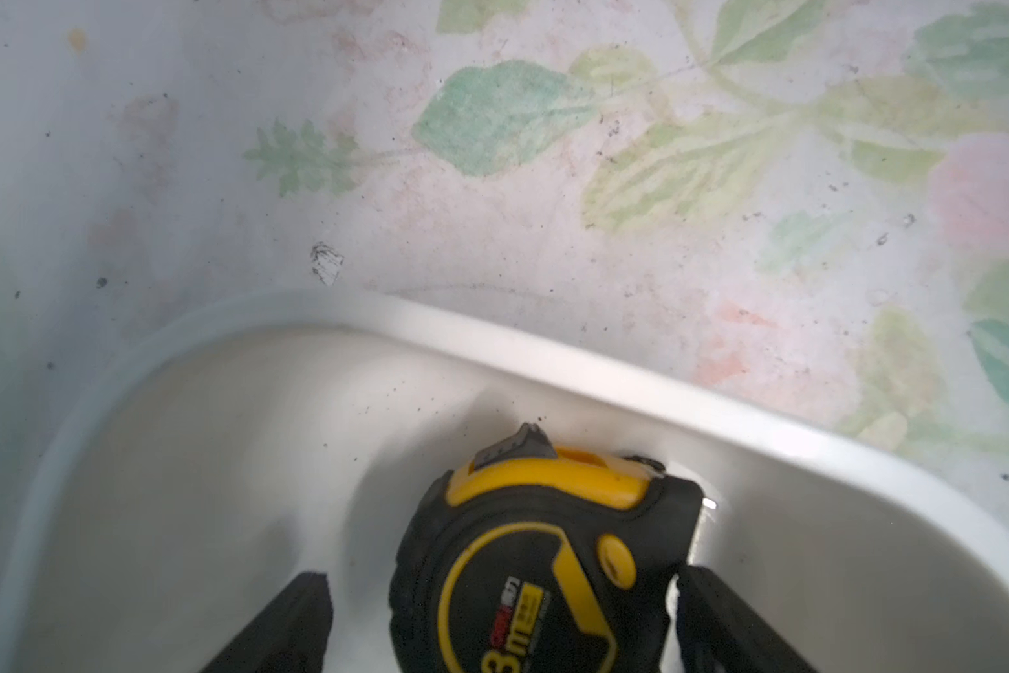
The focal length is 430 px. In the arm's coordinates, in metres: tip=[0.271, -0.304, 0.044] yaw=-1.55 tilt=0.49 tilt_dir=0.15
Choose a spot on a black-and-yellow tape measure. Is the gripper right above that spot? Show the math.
Black-and-yellow tape measure: pixel (537, 572)
Where the gripper would land: (500, 576)
Offset right in the image ≈ 0.008 m
Offset up in the image ≈ 0.006 m
Image right, in the arm's axes = (cos(yaw), sin(yaw)) = (cos(-1.55), sin(-1.55)) = (0.021, -1.000)
Image up, in the arm's axes = (-sin(yaw), cos(yaw)) = (1.000, 0.021)
Move = offset right * image right + offset up * image up = 0.008 * (0.021, -1.000) + 0.006 * (1.000, 0.021) = (0.006, -0.008) m
Goal = tip + move = (0.271, -0.304) + (0.006, -0.008) = (0.277, -0.312) m
Length of the move = sqrt(0.006^2 + (-0.008)^2) = 0.010 m
Lined up (within 0.02 m)? 0.010 < 0.02, so yes
